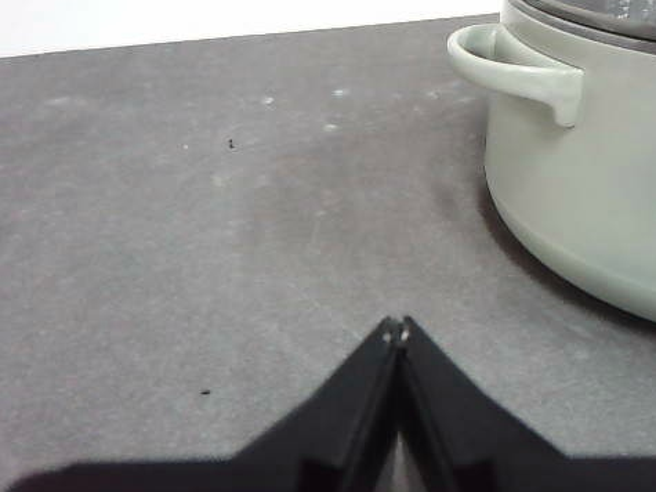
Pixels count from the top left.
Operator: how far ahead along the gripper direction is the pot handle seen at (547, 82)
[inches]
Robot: ~5.2 in
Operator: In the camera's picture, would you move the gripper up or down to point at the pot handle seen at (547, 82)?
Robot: up
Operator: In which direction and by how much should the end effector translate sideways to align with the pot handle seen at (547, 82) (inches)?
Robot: 2.3 in right
